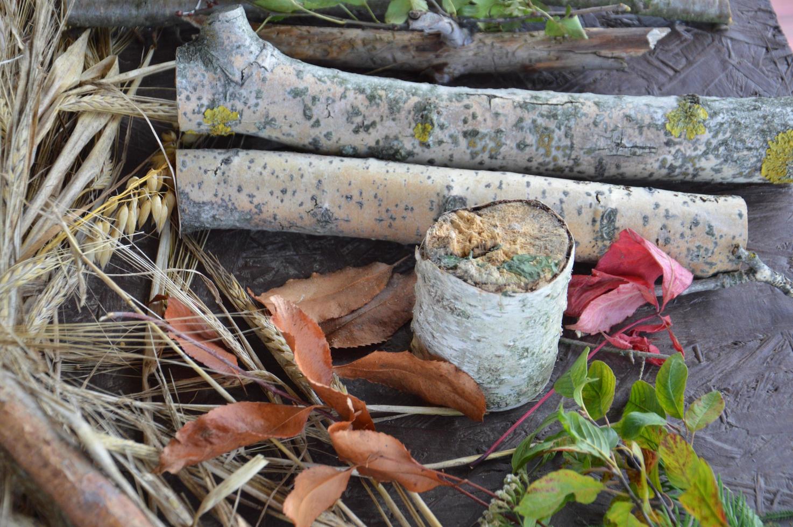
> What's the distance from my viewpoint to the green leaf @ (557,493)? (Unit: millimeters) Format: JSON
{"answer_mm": 341}
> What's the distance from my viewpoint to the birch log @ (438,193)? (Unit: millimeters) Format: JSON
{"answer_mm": 438}
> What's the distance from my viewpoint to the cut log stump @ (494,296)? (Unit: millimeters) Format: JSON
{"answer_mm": 363}
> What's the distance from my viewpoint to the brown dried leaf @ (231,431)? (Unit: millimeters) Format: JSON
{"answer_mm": 360}
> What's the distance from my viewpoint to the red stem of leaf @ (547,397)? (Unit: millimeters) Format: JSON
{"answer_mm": 416}
